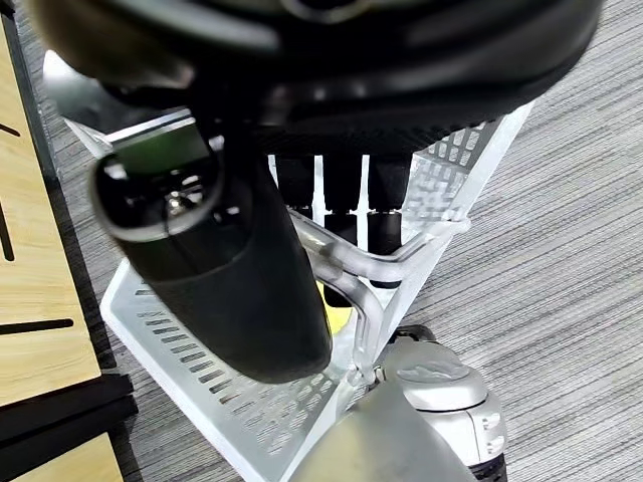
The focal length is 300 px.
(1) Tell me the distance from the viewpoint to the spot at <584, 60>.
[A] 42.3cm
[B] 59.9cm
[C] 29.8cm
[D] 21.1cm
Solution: [B] 59.9cm
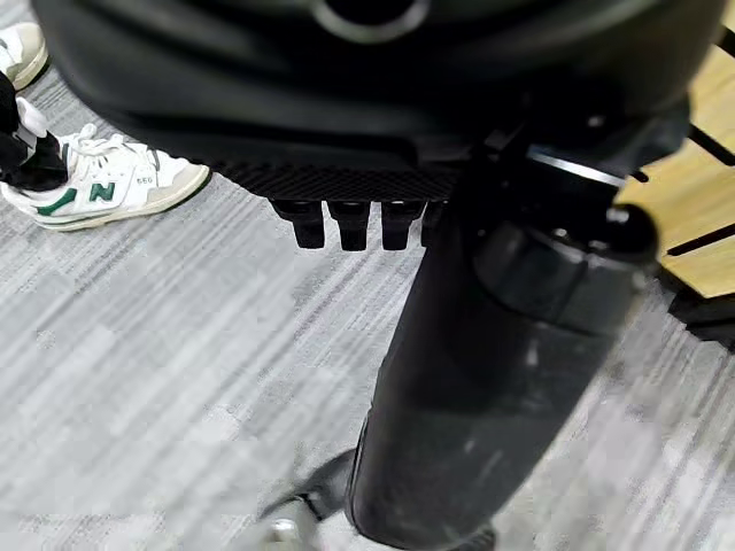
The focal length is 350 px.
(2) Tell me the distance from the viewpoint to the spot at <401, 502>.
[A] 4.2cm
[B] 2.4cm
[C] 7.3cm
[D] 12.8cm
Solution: [C] 7.3cm
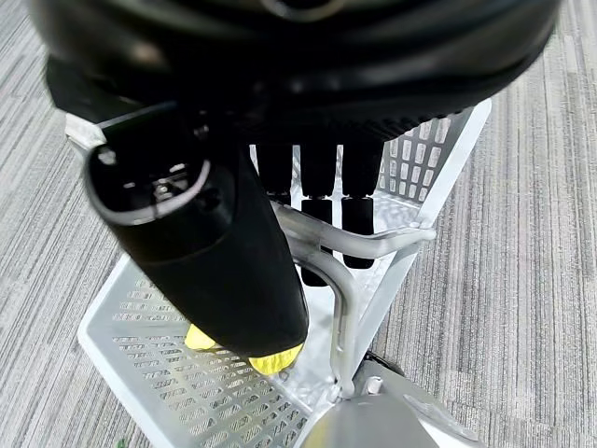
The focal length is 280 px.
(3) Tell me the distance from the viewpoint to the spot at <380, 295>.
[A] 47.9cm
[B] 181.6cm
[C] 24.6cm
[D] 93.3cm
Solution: [C] 24.6cm
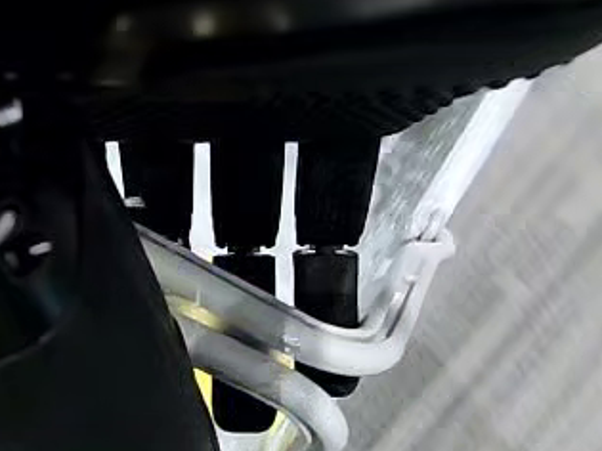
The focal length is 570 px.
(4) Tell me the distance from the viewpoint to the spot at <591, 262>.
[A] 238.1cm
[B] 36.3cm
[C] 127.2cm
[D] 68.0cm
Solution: [D] 68.0cm
